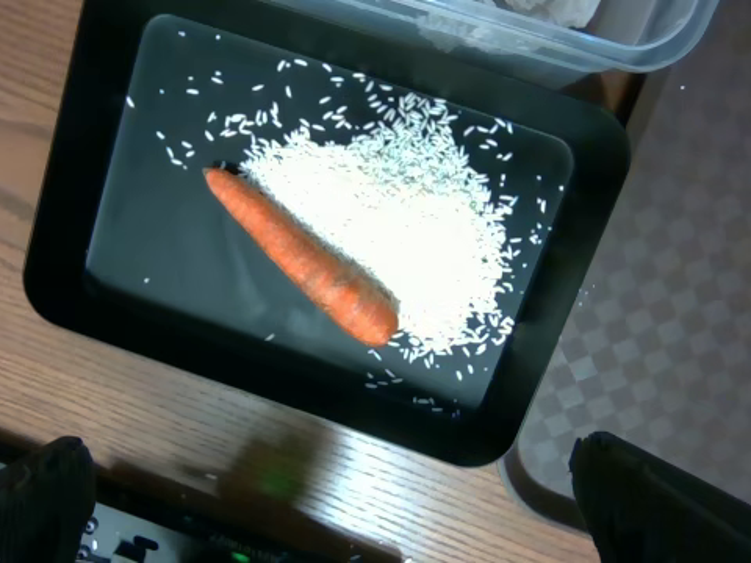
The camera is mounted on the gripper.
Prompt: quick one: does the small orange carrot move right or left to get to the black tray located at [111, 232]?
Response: Left

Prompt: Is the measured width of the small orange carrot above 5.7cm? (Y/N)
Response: N

